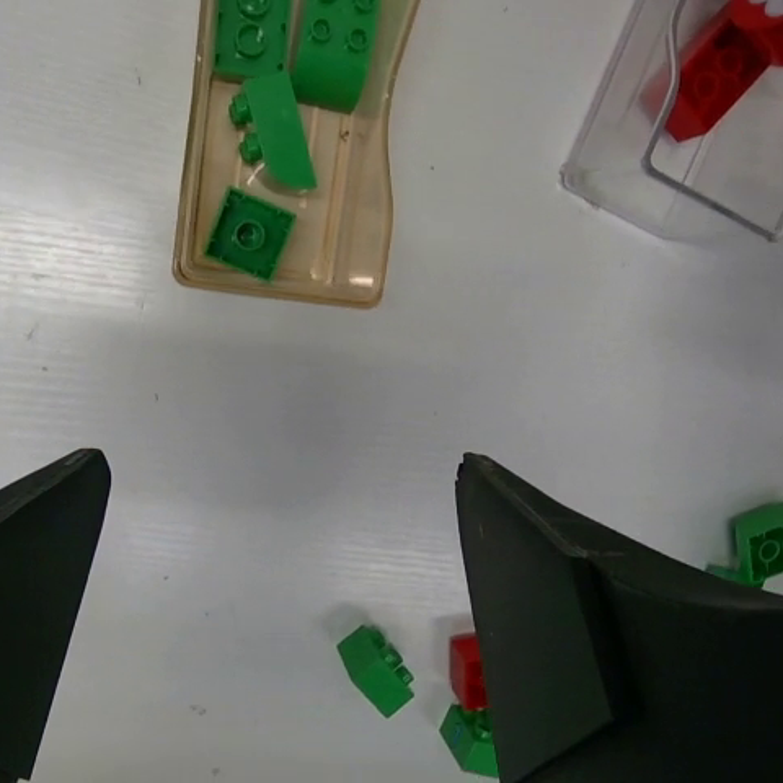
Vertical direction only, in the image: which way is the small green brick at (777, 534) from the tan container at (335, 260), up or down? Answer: down
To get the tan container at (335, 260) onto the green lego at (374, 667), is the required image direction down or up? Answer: down
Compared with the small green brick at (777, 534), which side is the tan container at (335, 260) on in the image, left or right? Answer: left
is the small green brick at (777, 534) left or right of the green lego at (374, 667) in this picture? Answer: right
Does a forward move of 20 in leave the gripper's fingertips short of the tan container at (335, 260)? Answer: nope
